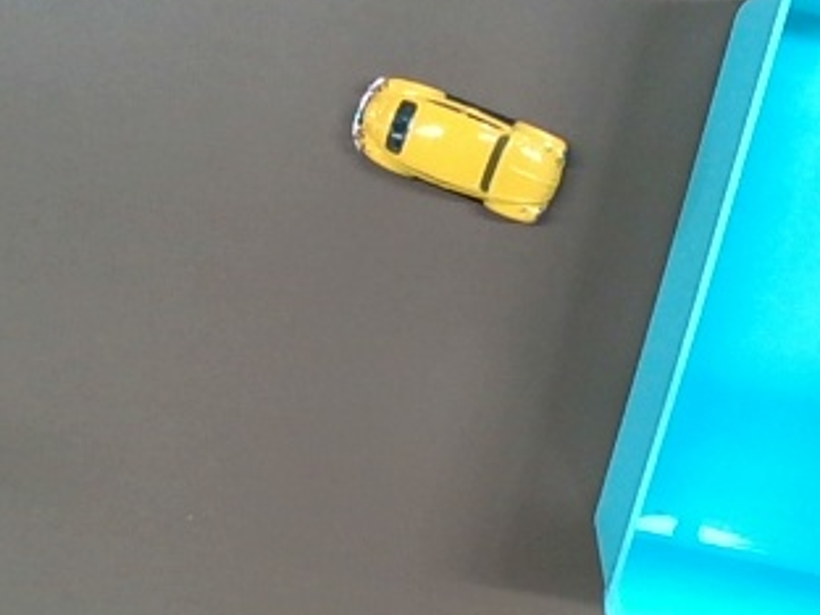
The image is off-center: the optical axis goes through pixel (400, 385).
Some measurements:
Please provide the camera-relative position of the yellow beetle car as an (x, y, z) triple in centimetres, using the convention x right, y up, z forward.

[1.1, 12.6, 50.7]

